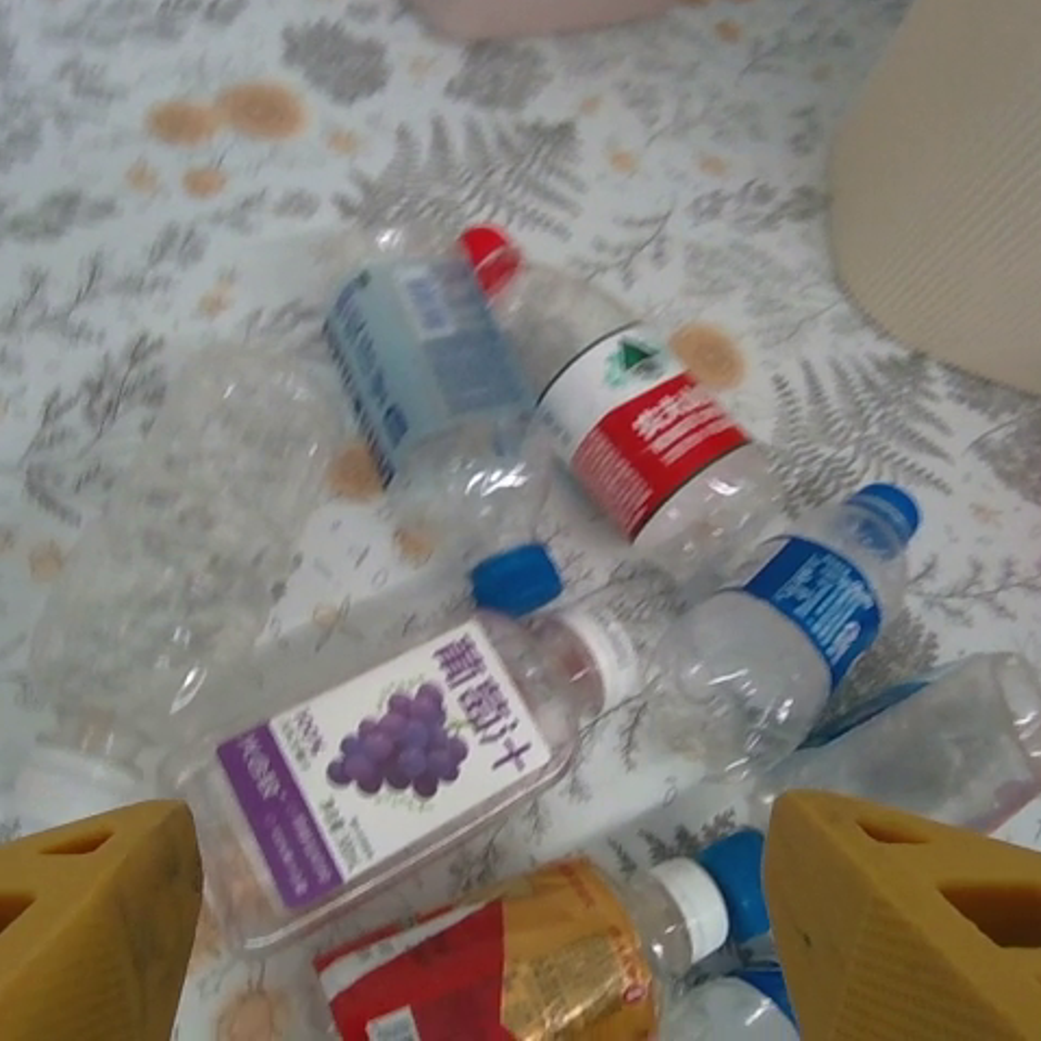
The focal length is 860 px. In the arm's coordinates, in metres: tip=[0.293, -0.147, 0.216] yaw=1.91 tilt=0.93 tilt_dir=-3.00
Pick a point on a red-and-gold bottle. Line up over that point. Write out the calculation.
Red-and-gold bottle: pixel (496, 963)
Spot straight below the gripper: (336, 907)
Error right in the picture ≈ 0.043 m
Error up in the picture ≈ -0.014 m
Picture right, in the arm's axes = (cos(yaw), sin(yaw)) = (cos(1.91), sin(1.91)) = (-0.333, 0.943)
Picture up, in the arm's axes = (-sin(yaw), cos(yaw)) = (-0.943, -0.333)
Move = error right × picture right + error up × picture up = 0.043 × (-0.333, 0.943) + (-0.014) × (-0.943, -0.333) = (-0.001, 0.045) m
Goal = tip + move = (0.293, -0.147) + (-0.001, 0.045) = (0.292, -0.102) m
Distance to move = √((-0.001)² + 0.045²) = 0.045 m
Lined up before moving (within 0.02 m)? 0.045 ≥ 0.02, so no
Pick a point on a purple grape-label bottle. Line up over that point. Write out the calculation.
Purple grape-label bottle: pixel (390, 759)
Spot straight below the gripper: (336, 907)
Error right in the picture ≈ 0.014 m
Error up in the picture ≈ 0.043 m
Picture right, in the arm's axes = (cos(yaw), sin(yaw)) = (cos(1.91), sin(1.91)) = (-0.333, 0.943)
Picture up, in the arm's axes = (-sin(yaw), cos(yaw)) = (-0.943, -0.333)
Move = error right × picture right + error up × picture up = 0.014 × (-0.333, 0.943) + 0.043 × (-0.943, -0.333) = (-0.045, -0.001) m
Goal = tip + move = (0.293, -0.147) + (-0.045, -0.001) = (0.248, -0.148) m
Distance to move = √((-0.045)² + (-0.001)²) = 0.045 m
Lined up before moving (within 0.02 m)? 0.045 ≥ 0.02, so no
